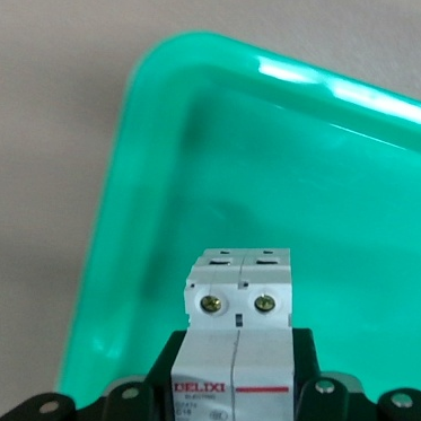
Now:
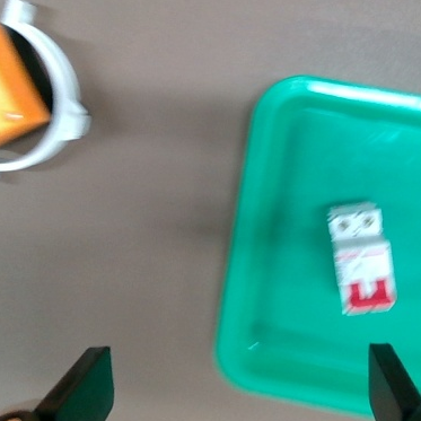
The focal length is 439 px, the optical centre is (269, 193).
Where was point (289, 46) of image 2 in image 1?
out of view
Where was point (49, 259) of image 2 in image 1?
out of view
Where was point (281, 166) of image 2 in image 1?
[174, 163]
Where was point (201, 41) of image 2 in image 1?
out of view
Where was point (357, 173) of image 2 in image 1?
[279, 186]
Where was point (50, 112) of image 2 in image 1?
out of view
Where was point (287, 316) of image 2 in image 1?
hidden
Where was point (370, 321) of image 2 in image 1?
hidden
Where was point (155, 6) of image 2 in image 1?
out of view
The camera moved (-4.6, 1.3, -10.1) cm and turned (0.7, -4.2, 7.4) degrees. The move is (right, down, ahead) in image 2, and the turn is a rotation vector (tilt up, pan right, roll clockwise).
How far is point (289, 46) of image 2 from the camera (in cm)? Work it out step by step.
Same point in image 1: out of view, so can't triangulate
Depth by eye: about 33.1 cm
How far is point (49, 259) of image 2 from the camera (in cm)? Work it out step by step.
Same point in image 1: out of view, so can't triangulate
Depth by eye: about 38.8 cm
